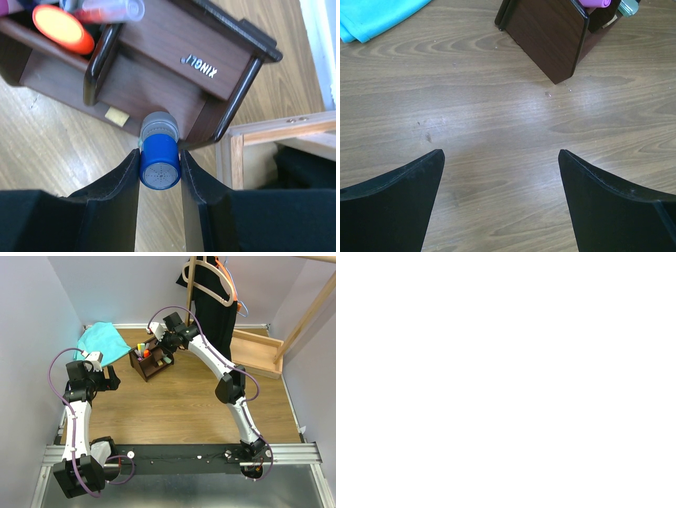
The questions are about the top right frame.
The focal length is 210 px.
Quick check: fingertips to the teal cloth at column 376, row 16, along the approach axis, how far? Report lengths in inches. ~8.1 in
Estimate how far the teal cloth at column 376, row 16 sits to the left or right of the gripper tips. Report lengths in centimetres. left: 16.9 cm
